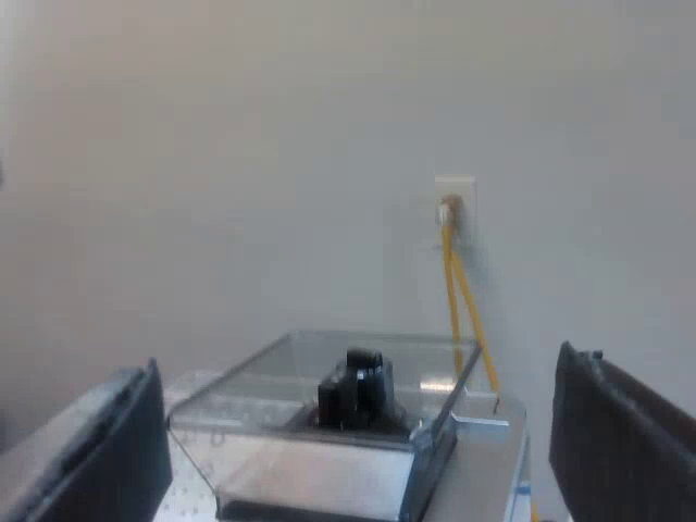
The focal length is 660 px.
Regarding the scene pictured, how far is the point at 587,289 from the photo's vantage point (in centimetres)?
105.3

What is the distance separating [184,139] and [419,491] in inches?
41.60

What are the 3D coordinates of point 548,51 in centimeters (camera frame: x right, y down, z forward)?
(28.8, -33.4, 101.1)

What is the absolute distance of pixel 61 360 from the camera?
57.44 inches

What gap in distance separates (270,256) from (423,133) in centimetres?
36.4

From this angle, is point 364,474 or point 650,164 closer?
point 364,474

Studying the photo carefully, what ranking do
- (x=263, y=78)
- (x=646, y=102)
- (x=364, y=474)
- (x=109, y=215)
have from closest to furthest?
(x=364, y=474) → (x=646, y=102) → (x=263, y=78) → (x=109, y=215)

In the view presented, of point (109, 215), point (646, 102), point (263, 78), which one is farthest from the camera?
point (109, 215)

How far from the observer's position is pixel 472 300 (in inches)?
43.70

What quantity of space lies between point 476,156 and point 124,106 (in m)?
0.679

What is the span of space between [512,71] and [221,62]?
51.2cm

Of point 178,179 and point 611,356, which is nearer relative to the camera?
point 611,356

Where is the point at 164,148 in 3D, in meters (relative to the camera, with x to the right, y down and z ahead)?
(-0.364, -0.236, 1.262)

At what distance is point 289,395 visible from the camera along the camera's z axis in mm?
394

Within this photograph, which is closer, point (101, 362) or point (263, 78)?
point (263, 78)

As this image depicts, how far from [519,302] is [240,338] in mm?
539

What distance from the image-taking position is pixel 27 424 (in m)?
1.535

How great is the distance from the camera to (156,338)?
1.362 m

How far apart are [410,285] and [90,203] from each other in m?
0.677

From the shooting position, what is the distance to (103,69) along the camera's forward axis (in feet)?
4.169

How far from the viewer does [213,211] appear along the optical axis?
4.111 ft

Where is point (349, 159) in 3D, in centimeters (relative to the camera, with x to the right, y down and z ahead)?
(-1.4, -19.6, 114.4)

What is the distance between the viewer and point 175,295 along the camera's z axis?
132.2 cm
